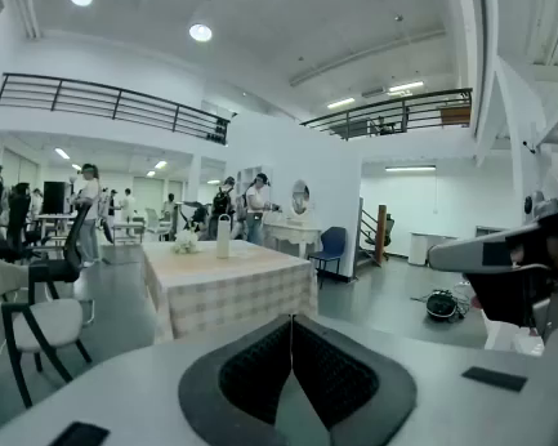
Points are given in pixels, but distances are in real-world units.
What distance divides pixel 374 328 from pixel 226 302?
155.7cm

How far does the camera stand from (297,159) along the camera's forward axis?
11.358 feet

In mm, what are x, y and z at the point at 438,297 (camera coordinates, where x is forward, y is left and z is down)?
(1759, -1818, 864)

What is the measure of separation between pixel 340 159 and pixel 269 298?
8.657ft

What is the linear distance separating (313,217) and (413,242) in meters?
2.818

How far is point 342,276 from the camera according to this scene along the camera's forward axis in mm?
2801

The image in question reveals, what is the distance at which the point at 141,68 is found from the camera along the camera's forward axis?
3.626 meters

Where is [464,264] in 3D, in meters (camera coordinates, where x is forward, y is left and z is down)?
(0.131, -0.166, 0.039)

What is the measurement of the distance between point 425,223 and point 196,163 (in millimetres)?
6158

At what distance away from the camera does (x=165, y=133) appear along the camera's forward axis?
169.23 inches

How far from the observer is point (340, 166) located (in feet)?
9.385

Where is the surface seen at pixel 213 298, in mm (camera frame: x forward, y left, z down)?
(628, 225, 257)

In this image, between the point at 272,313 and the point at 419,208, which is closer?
the point at 272,313

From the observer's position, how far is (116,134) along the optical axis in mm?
3519

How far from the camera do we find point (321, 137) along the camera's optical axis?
3094 mm

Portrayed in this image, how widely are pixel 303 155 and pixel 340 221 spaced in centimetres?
138.4

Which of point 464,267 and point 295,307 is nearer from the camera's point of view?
point 464,267

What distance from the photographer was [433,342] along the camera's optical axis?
4.044 feet

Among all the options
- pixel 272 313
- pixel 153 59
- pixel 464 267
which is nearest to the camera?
pixel 464 267

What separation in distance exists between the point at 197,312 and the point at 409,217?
17.443 feet

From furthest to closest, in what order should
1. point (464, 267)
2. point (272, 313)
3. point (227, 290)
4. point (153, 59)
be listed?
1. point (153, 59)
2. point (272, 313)
3. point (227, 290)
4. point (464, 267)

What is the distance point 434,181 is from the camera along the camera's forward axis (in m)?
3.998
